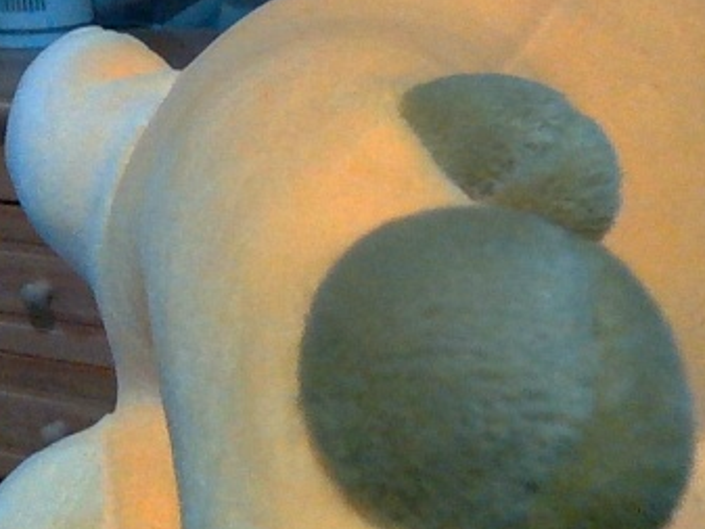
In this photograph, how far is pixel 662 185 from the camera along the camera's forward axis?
0.396ft

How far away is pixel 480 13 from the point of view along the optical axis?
120 mm

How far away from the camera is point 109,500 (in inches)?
4.37

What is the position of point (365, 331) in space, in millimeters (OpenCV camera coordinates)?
(1, 4, 54)

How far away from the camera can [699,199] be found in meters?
0.123

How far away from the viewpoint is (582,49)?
0.124m

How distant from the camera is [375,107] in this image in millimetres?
71

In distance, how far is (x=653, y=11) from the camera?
0.133m

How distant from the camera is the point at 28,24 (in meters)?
0.868

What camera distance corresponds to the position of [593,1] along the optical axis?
0.422ft

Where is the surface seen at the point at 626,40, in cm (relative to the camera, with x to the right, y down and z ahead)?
(4.1, -3.4, 12.8)

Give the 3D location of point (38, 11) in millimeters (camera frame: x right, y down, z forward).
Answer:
(-343, -276, 864)
